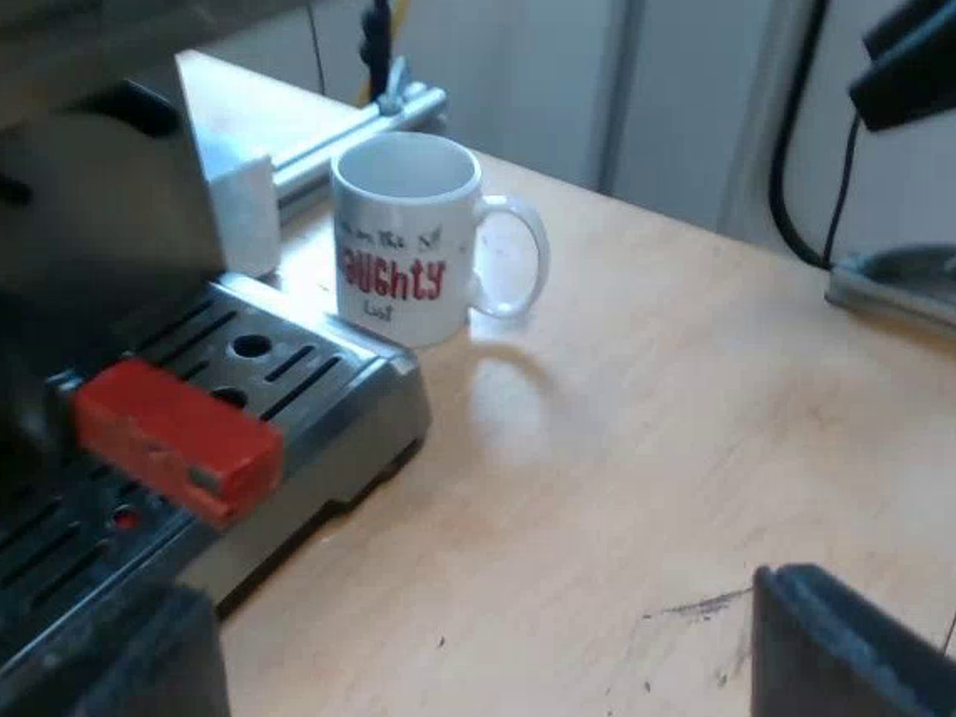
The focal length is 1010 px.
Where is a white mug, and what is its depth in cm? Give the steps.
Pixel: (408, 239)
Edge pixels: (333, 241), (545, 235)
Apparent span = √((545 − 333)² + (241 − 235)²) = 212 px
Real span ≈ 11.6 cm
Depth = focal length × real span / apparent span = 1010 × 11.6 / 212 = 55.3 cm
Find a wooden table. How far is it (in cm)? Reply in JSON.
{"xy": [667, 485], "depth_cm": 50.2}
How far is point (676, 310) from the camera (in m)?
0.626
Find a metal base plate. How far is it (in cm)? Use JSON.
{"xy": [910, 284], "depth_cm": 61.8}
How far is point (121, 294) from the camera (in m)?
0.476
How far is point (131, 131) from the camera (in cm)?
44.4
